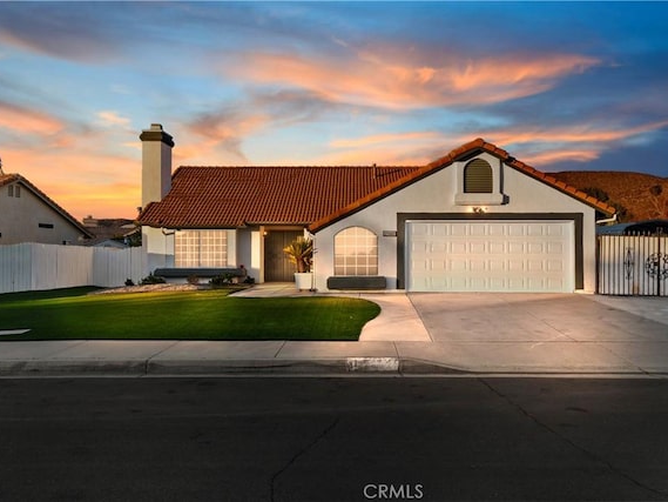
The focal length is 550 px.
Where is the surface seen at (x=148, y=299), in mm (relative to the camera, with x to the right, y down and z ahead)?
(-5967, 1550, 17948)

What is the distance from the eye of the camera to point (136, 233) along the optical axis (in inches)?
1579

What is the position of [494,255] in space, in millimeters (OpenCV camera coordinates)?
(5505, 161, 18750)

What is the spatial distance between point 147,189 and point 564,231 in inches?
719

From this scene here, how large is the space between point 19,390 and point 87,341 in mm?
2993

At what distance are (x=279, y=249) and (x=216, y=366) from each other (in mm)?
16253

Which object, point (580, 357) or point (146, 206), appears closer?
point (580, 357)

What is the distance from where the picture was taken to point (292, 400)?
716cm

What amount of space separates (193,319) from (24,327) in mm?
3635

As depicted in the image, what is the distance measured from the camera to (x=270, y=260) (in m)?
25.1

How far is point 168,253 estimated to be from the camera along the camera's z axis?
79.9 feet

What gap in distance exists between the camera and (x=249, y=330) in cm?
1168

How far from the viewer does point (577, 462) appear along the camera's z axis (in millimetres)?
4962

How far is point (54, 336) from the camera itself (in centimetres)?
1132

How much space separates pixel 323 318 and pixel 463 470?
8559 mm

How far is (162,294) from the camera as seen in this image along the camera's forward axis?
19590mm

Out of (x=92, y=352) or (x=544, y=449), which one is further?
(x=92, y=352)

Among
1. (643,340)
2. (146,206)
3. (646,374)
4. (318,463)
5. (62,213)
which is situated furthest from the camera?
(62,213)

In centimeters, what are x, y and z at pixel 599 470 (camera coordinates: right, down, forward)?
(232, 192, 478)

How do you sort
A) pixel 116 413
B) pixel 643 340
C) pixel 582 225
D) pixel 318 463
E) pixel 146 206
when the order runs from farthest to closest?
pixel 146 206 → pixel 582 225 → pixel 643 340 → pixel 116 413 → pixel 318 463

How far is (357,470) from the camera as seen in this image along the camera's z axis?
4.79 m

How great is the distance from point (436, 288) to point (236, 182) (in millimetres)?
12830

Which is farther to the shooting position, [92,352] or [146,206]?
[146,206]
